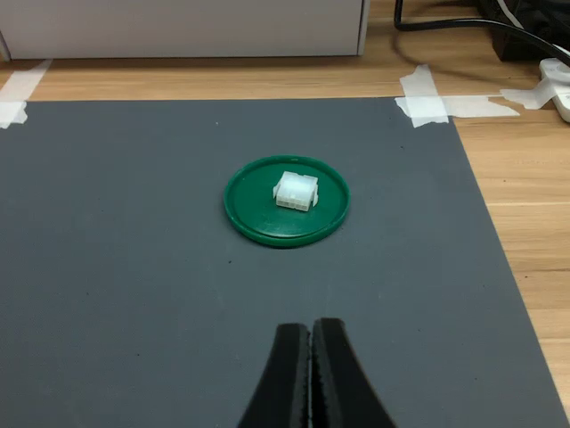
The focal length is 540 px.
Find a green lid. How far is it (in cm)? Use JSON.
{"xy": [272, 225], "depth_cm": 36.4}
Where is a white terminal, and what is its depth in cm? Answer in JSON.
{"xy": [296, 191], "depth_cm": 37.4}
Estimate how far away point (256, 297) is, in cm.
32.6
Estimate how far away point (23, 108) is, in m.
0.470
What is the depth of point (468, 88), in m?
0.489
